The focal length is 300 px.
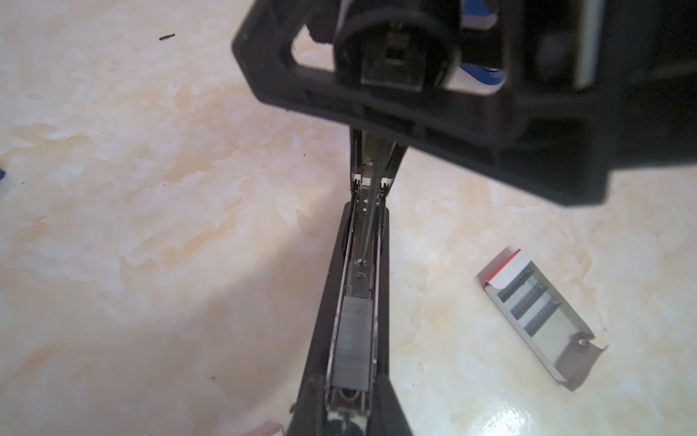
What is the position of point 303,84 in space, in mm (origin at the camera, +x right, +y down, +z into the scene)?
(-11, -29, 70)

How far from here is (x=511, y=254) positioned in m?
0.220

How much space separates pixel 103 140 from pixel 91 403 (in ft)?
0.521

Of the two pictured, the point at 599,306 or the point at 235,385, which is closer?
the point at 235,385

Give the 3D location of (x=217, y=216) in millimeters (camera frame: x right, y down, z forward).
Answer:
(-89, -1, 200)

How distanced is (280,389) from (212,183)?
0.440ft

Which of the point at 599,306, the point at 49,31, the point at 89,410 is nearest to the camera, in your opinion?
the point at 89,410

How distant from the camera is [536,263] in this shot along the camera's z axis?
221 mm

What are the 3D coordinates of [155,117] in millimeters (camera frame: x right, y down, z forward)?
(-146, -71, 223)

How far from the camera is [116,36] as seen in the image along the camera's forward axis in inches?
9.74

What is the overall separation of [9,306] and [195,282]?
0.098 m

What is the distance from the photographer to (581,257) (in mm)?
227

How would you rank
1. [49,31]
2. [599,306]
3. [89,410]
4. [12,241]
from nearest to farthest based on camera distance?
[89,410] → [12,241] → [599,306] → [49,31]

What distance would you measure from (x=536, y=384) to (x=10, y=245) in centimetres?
33.3

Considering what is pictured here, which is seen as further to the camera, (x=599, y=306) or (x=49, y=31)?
(x=49, y=31)

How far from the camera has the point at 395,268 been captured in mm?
203

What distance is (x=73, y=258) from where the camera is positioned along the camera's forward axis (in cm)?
17.8

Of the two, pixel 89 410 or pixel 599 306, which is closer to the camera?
pixel 89 410

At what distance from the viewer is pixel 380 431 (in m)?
0.066

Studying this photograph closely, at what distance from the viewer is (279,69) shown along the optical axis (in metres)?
0.071

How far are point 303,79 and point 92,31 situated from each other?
292 millimetres

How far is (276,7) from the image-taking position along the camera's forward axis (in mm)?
62

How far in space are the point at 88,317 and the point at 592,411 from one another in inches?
12.15
